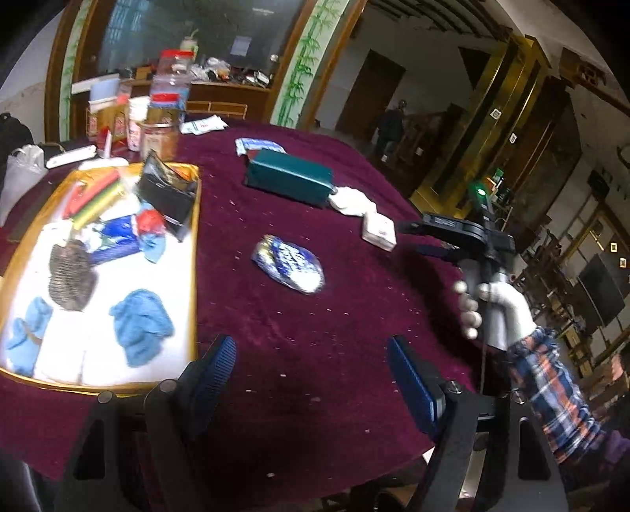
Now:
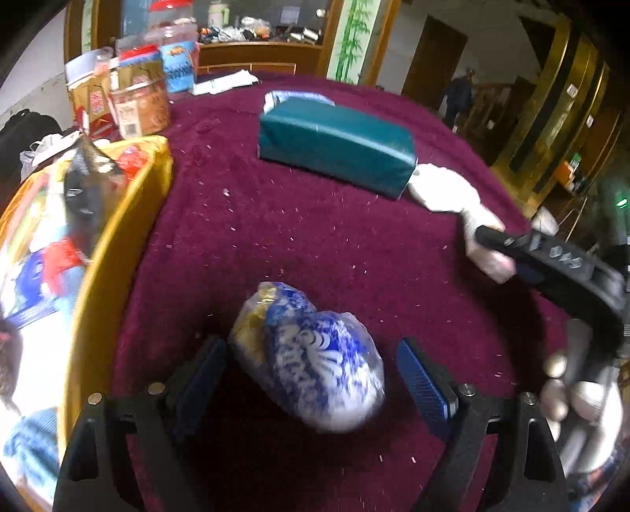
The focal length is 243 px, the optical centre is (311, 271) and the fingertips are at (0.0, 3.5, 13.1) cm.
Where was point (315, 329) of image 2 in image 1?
[294, 246]
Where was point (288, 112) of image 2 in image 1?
[264, 159]
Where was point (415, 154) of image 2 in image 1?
[333, 183]
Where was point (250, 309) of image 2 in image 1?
[261, 244]
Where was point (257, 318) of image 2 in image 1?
[266, 246]
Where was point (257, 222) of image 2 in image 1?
[252, 217]
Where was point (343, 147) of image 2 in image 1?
[294, 180]
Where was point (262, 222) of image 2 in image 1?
[255, 217]
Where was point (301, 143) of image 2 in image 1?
[270, 178]
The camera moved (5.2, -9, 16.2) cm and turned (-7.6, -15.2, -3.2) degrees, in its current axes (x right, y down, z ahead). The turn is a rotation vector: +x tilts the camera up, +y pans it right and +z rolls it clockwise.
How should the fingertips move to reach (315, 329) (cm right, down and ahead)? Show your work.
Match in image 1: (294, 246)
Lens distortion: small
Corrected for the turn = (294, 246) rotated by (7.6, 15.2, 3.2) degrees = (362, 213)
Parallax in y = 213 - 329 = -116 px
Pixels from centre = 213 - 271 = -58 px
Depth = (focal length * move down - pixels from centre * move ahead) / parallax = (243 * (-9) - (-58) * 16.2) / (-116) = (-2187 - (-939.6)) / (-116) = -1247.4 / (-116) = 10.8 cm
Right of the camera = (x - centre x) * depth / focal length = (315 - 311) * 10.8 / 243 = 0.2 cm
Down from the camera = (y - centre y) * depth / focal length = (329 - 271) * 10.8 / 243 = 2.6 cm
From the fingertips = (right, down, depth) - fingertips = (0.2, 2.6, 10.8) - (0.0, 3.5, 13.1) = (0.2, -0.9, -2.3) cm
Would the fingertips close on that exact spot? maybe
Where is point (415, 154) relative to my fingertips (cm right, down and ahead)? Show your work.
Match in image 1: (333, 183)
Lens distortion: too large to triangulate
Depth by eye ~ 19.1 cm
Right of the camera ~ 9.7 cm
Down from the camera ~ -10.9 cm
From the fingertips = (right, down, depth) - fingertips = (9.7, -10.9, 19.1) - (0.0, 3.5, 13.1) = (9.7, -14.4, 6.0) cm
Would the fingertips close on that exact spot? no
